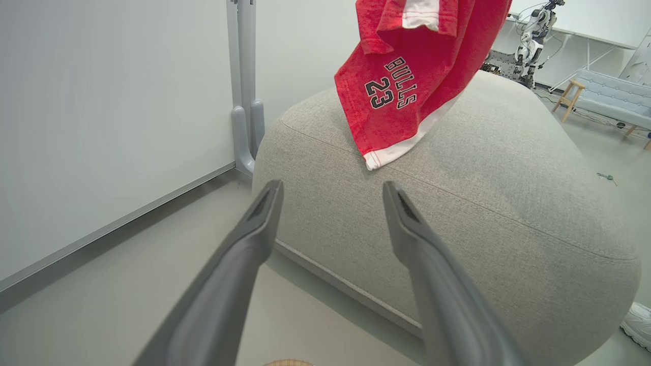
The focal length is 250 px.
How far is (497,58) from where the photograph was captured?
254.7cm

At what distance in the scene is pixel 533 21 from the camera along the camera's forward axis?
2152 mm

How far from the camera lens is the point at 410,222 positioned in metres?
0.083

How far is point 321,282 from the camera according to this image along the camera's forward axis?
1.705ft

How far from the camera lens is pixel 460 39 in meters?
0.269

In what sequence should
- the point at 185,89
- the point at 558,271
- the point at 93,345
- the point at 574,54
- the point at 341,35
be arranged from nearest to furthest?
the point at 558,271
the point at 93,345
the point at 185,89
the point at 341,35
the point at 574,54

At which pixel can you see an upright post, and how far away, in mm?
(243, 101), 654 mm

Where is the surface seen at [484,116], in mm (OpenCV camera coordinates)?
(283, -103, 439)

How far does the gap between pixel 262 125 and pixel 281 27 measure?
26.7cm

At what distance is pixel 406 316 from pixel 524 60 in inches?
113.97

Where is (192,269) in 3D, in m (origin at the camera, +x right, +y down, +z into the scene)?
(-0.275, 0.196, 0.501)

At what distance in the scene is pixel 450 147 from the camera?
340 mm

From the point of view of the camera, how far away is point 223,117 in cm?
61.4

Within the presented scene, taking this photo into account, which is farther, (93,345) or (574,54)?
(574,54)

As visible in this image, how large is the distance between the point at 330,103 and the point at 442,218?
249mm

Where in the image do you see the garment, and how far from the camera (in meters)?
[402,101], 0.312 meters

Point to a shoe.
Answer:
[637, 326]

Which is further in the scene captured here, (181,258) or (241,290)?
(181,258)

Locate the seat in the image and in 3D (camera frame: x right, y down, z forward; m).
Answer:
(483, 214), at (0.182, 0.047, 0.285)

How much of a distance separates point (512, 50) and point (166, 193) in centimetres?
365.5

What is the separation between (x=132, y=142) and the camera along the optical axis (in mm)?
453
